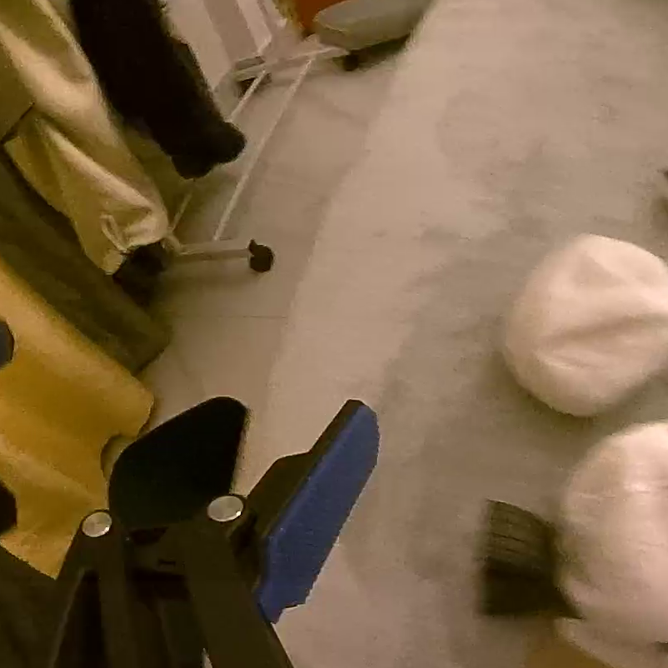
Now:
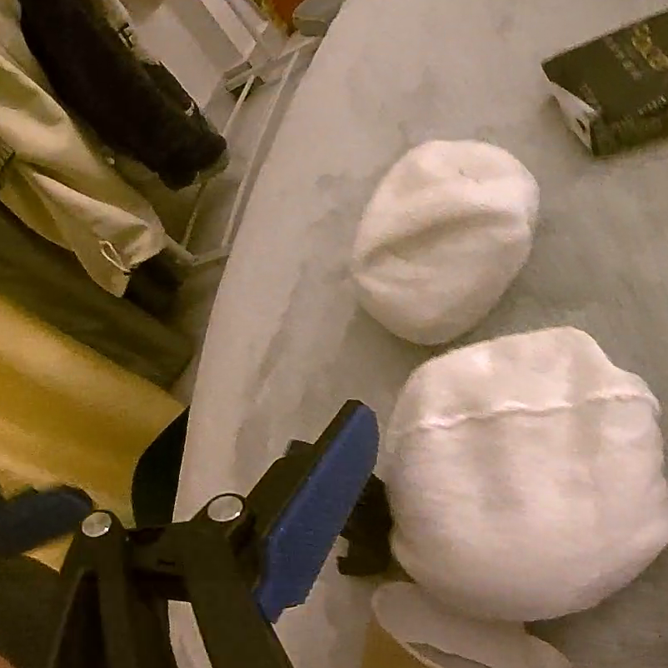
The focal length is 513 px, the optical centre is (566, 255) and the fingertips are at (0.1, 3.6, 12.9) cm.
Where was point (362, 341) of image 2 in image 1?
[489, 399]
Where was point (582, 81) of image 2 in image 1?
out of view
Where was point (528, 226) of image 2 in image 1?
out of view
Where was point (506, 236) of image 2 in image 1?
out of view
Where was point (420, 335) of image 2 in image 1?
[575, 408]
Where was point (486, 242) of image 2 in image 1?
[657, 340]
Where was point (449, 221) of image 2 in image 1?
[633, 319]
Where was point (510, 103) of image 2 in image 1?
[622, 197]
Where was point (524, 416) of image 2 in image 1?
out of view
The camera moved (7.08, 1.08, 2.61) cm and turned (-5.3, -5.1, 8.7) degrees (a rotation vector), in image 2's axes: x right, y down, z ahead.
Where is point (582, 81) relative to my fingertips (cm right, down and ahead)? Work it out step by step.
Match in image 1: out of view, so can't triangulate
Depth ≈ 19.0 cm
Right of the camera ≈ 0.6 cm
Down from the camera ≈ -6.7 cm
From the fingertips = (right, down, depth) − fingertips = (0.6, -6.7, 19.0) − (0.1, 3.6, 12.9) = (0.5, -10.3, 6.1) cm
Is that point where the fingertips would close? no
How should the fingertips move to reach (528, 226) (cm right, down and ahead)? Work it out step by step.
Match in image 1: out of view, so can't triangulate
Depth ≈ 14.5 cm
Right of the camera = (x − centre x) × depth ÷ focal length = (528 − 566) × 14.5 ÷ 513 = -1.1 cm
Down from the camera = (y − centre y) × depth ÷ focal length = (226 − 255) × 14.5 ÷ 513 = -0.8 cm
From the fingertips = (right, down, depth) − fingertips = (-1.1, -0.8, 14.5) − (0.1, 3.6, 12.9) = (-1.2, -4.4, 1.6) cm
Is that point where the fingertips would close? no
